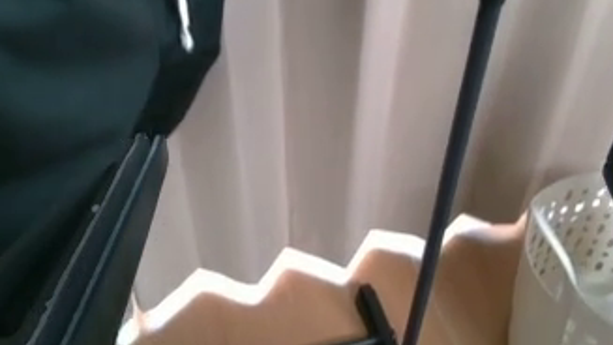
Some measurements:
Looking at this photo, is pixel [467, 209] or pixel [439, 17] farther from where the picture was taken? That's pixel [467, 209].
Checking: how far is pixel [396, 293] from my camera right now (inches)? About 49.8in.
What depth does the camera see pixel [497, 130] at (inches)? Estimated at 45.4in.
